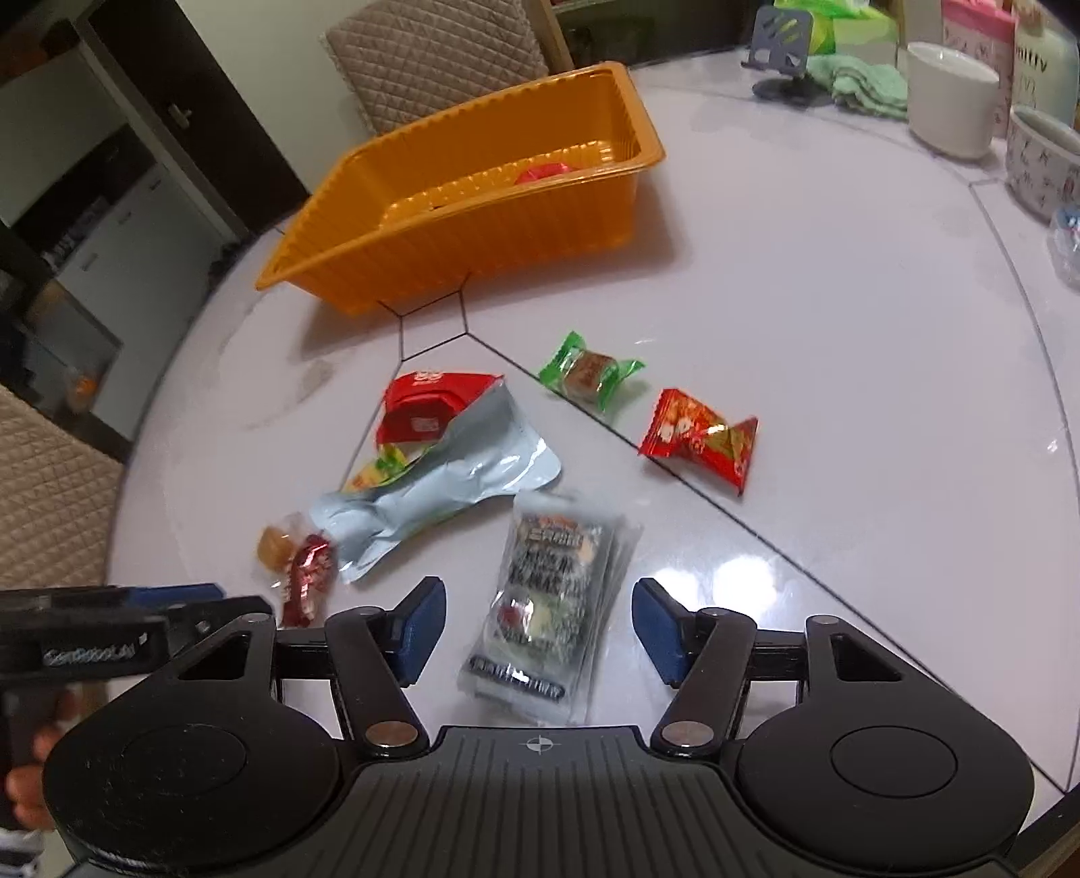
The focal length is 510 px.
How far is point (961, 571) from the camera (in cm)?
14.5
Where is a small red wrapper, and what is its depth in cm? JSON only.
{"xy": [688, 428], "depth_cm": 19.2}
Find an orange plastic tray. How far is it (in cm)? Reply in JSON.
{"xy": [425, 187], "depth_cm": 41.4}
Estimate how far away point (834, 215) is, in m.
0.254
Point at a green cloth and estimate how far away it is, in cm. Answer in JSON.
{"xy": [879, 98], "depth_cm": 28.2}
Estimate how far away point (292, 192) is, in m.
2.483
